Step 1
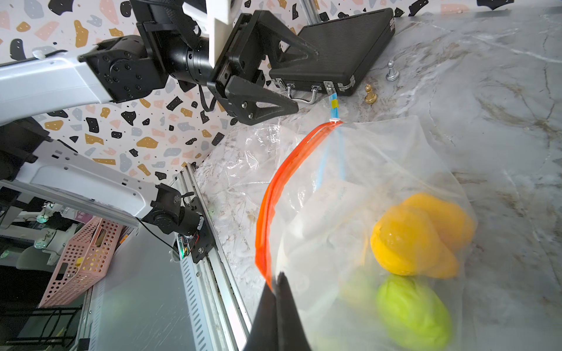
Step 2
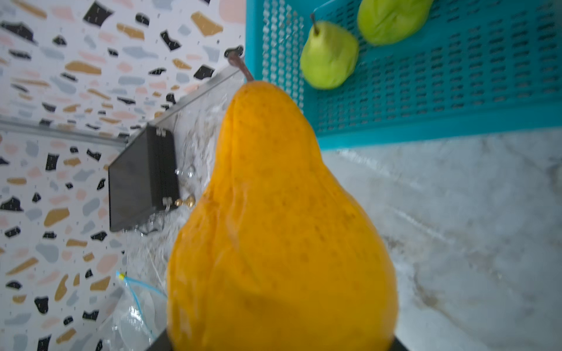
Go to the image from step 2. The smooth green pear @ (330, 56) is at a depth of 8.8 in.
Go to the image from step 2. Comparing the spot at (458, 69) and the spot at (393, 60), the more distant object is the spot at (393, 60).
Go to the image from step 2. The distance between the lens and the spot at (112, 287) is 27.4 in.
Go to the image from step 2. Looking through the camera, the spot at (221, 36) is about 15.2 in away.
